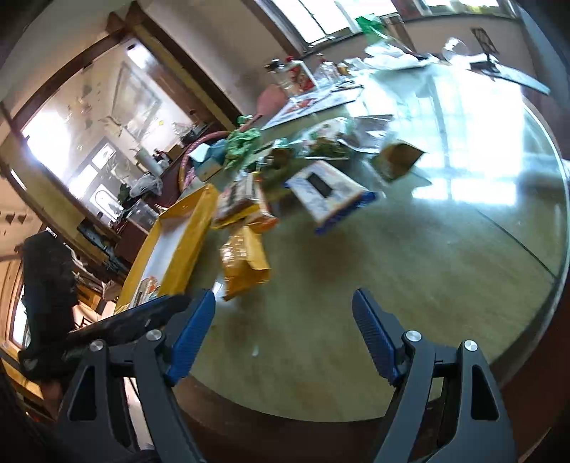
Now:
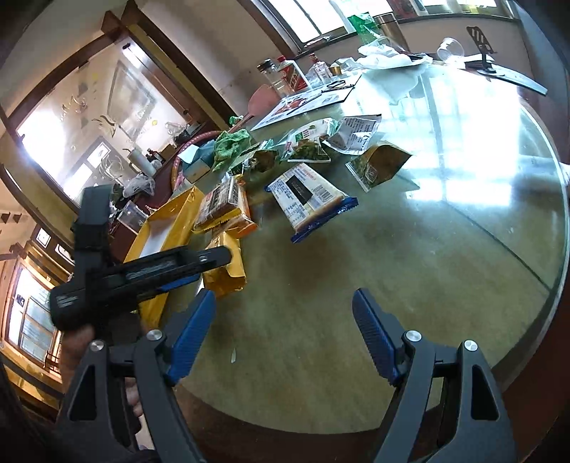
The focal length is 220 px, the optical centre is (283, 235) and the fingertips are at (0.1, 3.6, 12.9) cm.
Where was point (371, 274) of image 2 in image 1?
[391, 267]
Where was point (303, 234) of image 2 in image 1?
[326, 227]
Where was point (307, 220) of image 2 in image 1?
[330, 214]
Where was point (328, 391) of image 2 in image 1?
[353, 382]
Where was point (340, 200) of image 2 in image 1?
[361, 194]
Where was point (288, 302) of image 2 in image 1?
[309, 296]
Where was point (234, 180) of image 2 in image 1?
[251, 176]
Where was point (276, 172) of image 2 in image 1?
[292, 169]
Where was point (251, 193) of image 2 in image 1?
[267, 190]
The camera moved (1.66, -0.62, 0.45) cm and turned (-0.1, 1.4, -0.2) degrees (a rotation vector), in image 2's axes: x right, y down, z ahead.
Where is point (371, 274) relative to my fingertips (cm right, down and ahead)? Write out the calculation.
Match in image 1: (391, 267)
Lens distortion: too large to triangulate
Depth by eye ≈ 18.0 cm
Right of the camera ≈ 7.8 cm
Down from the camera ≈ 3.5 cm
From the fingertips = (right, down, depth) - fingertips = (7.8, 3.5, 18.0) - (0.1, 3.6, 12.9) = (7.7, -0.1, 5.1) cm
Between the fingers? no
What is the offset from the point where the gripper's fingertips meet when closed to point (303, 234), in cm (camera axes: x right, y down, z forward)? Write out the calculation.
Match in image 1: (326, 227)
Lens distortion: small
With the camera's turn undone = (326, 227) rotated by (0.1, -1.4, 0.2) degrees = (320, 227)
Parallax in x = 320 - 303 = 17 px
Pixels from centre = 320 - 283 = 37 px
Depth = (focal length · move right - pixels from centre · move ahead) / parallax = (220 · 1.66 - 37 · 0.45) / 17 = (365.2 - 16.65) / 17 = 348.55 / 17 = 20.5 cm
Right of the camera = (x - centre x) · depth / focal length = (303 - 283) · 20.5 / 220 = 1.9 cm
Down from the camera = (y - centre y) · depth / focal length = (234 - 235) · 20.5 / 220 = -0.1 cm
From the fingertips = (right, down, depth) - fingertips = (1.9, -0.1, 20.5) - (0.1, 3.6, 12.9) = (1.8, -3.7, 7.6) cm
Between the fingers? no
